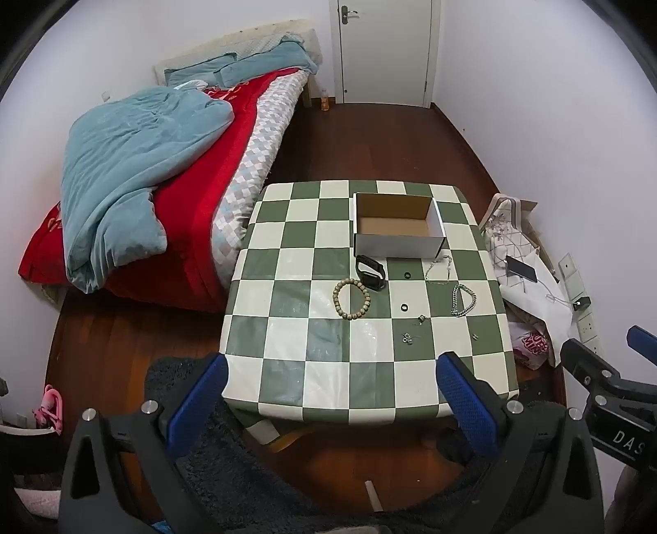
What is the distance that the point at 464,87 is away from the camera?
1261 millimetres

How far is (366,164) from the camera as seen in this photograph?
56.63 inches

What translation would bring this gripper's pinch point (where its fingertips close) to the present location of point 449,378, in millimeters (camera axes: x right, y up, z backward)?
(51, -7, 37)

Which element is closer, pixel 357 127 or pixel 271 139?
pixel 271 139

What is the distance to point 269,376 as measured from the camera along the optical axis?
40.8cm

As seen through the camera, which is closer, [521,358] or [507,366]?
[507,366]

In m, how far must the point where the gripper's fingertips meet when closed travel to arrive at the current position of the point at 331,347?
0.31

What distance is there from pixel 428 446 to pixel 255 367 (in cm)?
63.3

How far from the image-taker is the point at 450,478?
0.58 m

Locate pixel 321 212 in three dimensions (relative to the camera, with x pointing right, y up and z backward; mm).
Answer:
(-24, 162, -602)

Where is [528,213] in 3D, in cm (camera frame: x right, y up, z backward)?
(87.5, 29.2, -83.5)

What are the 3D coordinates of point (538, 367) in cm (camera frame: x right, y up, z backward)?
(83.3, -35.5, -70.8)

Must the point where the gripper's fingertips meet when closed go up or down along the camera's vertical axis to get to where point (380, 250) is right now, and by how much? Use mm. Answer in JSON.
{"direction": "up", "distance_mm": 93}

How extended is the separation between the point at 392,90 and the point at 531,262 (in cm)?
207.0

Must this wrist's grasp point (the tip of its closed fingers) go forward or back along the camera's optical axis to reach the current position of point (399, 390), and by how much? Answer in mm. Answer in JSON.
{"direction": "forward", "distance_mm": 253}

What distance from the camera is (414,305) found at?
0.46 m

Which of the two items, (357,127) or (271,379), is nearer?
(271,379)

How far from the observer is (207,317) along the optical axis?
0.94 meters

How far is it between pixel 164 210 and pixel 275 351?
50.4 centimetres

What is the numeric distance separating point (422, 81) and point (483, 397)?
266.8cm

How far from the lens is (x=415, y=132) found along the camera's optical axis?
1.67 m

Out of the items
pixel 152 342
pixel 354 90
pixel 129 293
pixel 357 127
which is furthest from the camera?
pixel 354 90

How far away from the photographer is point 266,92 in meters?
1.12

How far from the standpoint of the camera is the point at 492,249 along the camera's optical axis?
83.1 cm

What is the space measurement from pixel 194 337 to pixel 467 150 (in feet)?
6.69

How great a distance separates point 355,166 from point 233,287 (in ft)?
4.00

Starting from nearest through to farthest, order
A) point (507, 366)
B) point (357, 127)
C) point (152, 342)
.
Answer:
point (507, 366) → point (152, 342) → point (357, 127)
